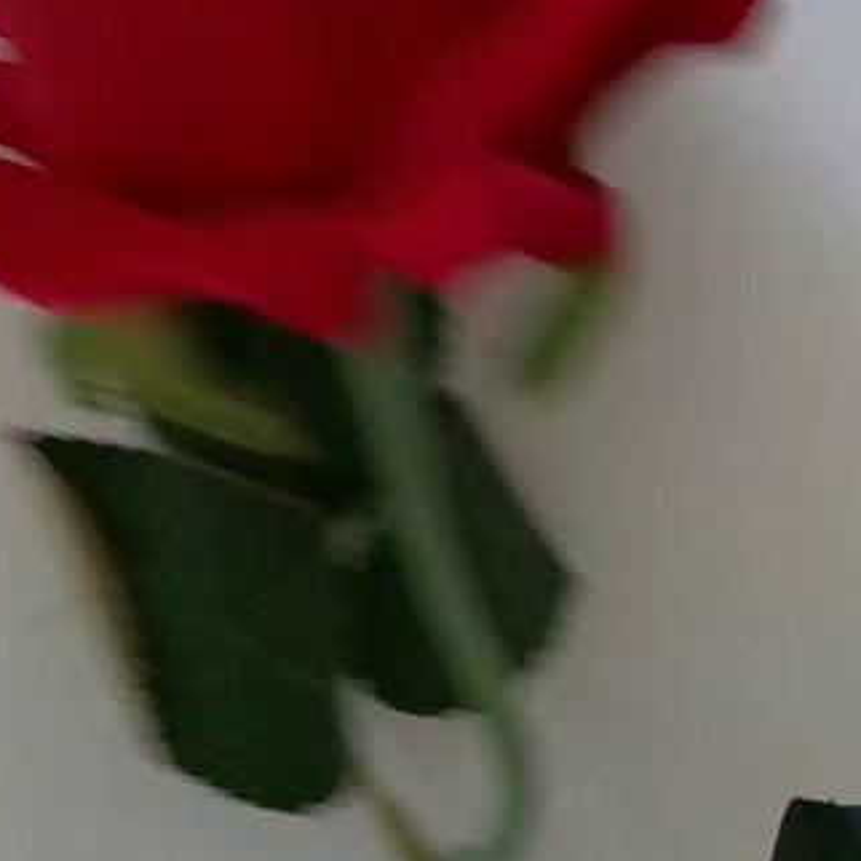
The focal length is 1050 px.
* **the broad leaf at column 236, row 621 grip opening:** 0.9 inches.
